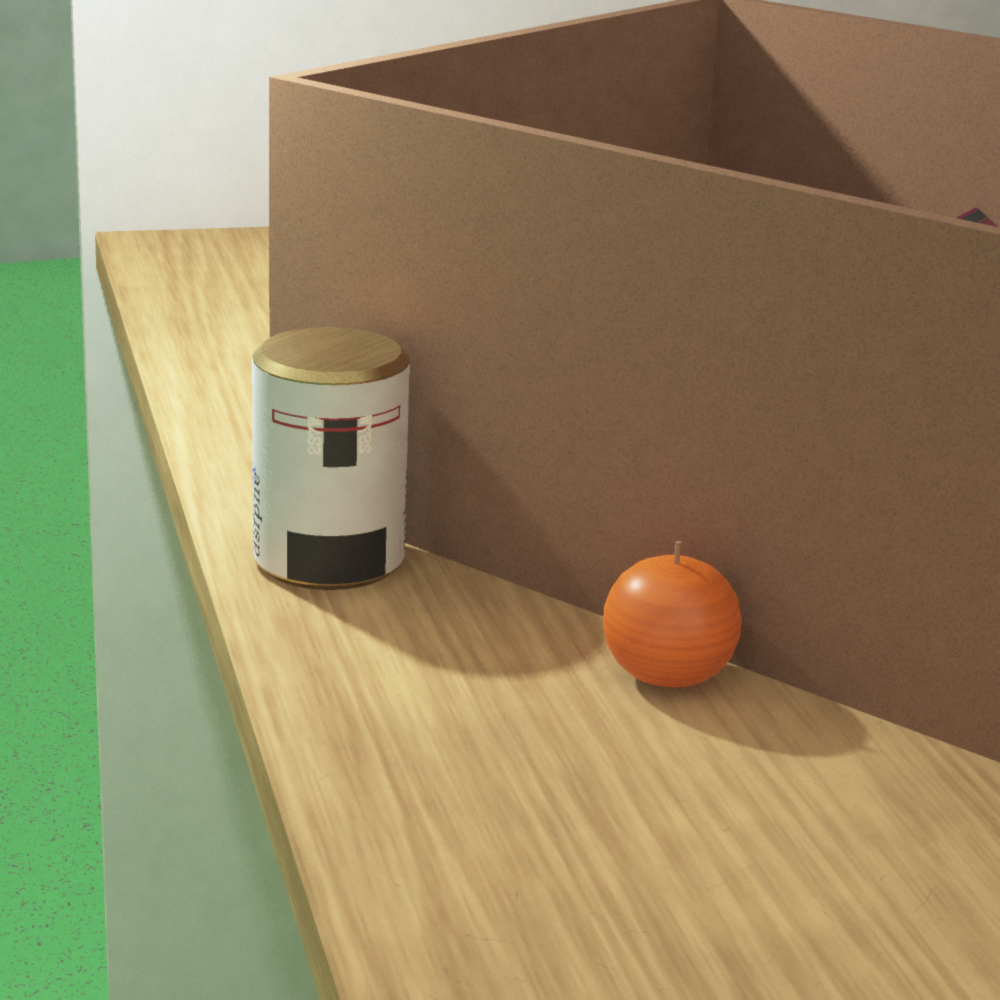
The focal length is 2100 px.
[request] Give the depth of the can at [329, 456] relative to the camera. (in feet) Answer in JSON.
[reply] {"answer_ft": 3.2}
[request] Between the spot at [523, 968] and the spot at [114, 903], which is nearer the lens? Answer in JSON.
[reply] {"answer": "spot at [523, 968]"}
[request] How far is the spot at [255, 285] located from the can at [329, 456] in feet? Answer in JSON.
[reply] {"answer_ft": 1.7}
